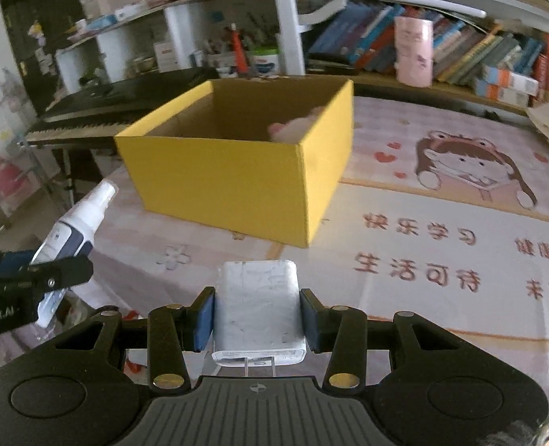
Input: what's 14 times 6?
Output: 84
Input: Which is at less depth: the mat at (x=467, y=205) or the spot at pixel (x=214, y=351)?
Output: the spot at pixel (x=214, y=351)
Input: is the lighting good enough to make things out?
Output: yes, the scene is lit well enough to see the table and box clearly.
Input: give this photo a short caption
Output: gripper at a table with a yellow box
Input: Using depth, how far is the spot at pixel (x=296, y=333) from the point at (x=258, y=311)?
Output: 1.8 cm
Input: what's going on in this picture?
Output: a dark gripper reaches over a table with a patterned cover, with a yellow box in front of it and shelves of books behind.
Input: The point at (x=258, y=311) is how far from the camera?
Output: 12.1 cm
